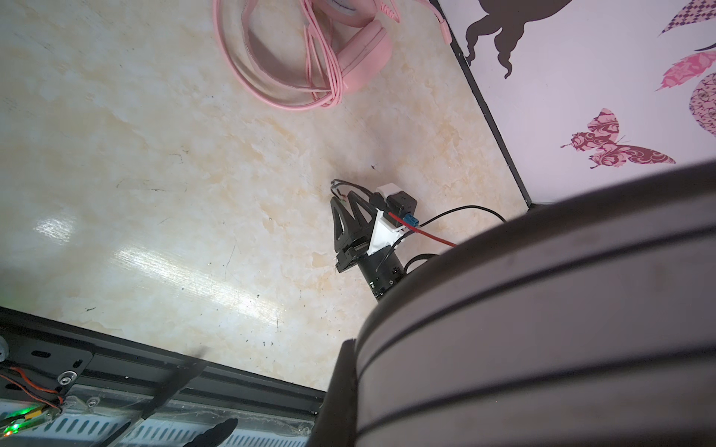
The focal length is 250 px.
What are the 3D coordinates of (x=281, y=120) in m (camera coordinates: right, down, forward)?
(-0.122, -0.131, 0.380)

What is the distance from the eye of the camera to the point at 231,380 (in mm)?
427

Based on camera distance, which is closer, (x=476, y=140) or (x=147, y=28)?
(x=147, y=28)

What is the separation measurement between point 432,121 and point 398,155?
0.359 feet

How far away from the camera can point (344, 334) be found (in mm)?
535

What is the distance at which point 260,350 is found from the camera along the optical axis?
44.3cm

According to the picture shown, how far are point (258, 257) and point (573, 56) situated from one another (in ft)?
2.121

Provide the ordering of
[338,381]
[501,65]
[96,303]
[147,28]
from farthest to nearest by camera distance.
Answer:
[501,65]
[96,303]
[147,28]
[338,381]

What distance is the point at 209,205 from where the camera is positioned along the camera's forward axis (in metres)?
0.355

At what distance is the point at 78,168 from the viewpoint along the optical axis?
28.1 cm

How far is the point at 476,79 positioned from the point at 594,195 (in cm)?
66.5

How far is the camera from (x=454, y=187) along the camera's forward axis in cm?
61.5

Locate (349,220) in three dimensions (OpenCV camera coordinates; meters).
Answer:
(-0.017, 0.010, 0.366)

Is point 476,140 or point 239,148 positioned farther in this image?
point 476,140

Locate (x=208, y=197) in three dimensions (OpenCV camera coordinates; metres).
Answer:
(-0.216, -0.021, 0.352)

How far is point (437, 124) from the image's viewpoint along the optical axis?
0.543 metres

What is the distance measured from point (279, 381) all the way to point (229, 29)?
547mm

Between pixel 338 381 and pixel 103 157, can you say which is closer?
pixel 338 381

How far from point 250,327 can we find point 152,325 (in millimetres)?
133

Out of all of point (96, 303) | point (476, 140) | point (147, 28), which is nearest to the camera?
point (147, 28)

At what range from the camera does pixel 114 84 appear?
0.282 meters

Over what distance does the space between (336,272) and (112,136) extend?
368 millimetres

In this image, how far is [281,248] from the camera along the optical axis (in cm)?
42.3
